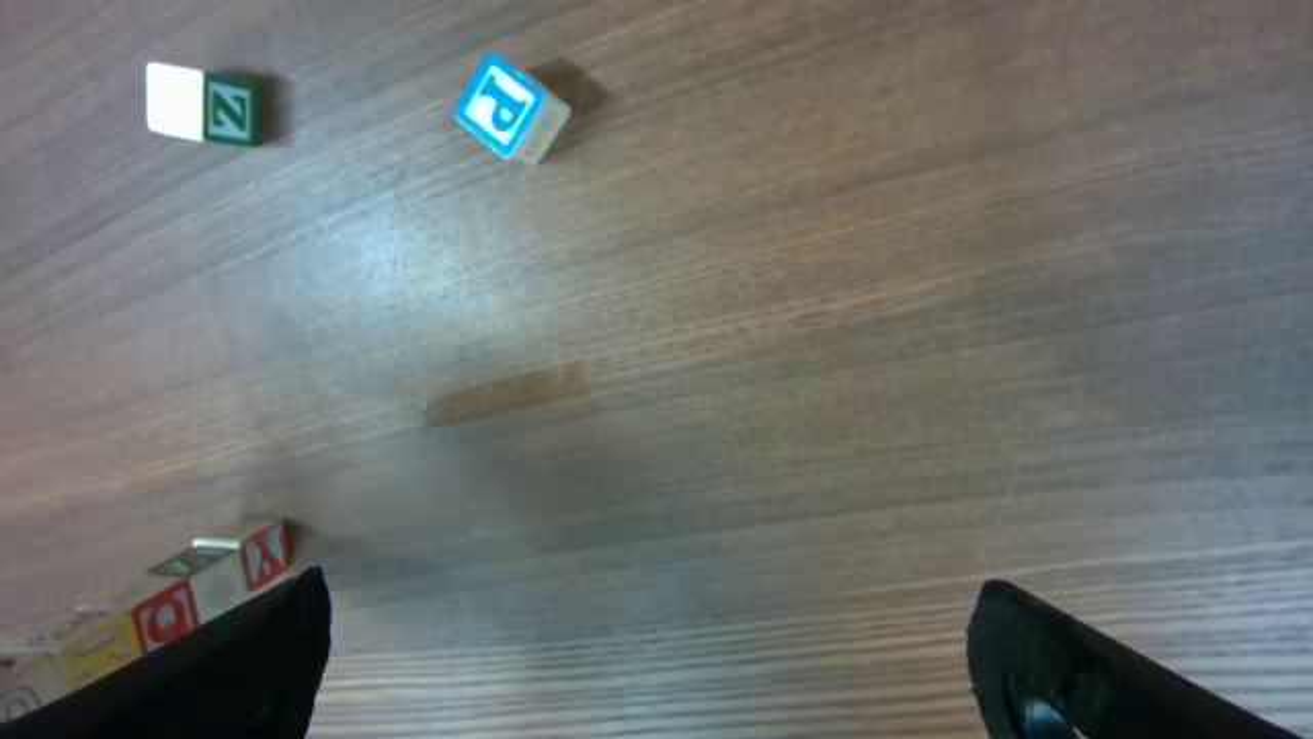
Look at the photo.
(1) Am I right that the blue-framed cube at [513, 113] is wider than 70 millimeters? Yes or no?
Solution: No
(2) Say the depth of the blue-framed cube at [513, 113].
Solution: Approx. 258 millimeters
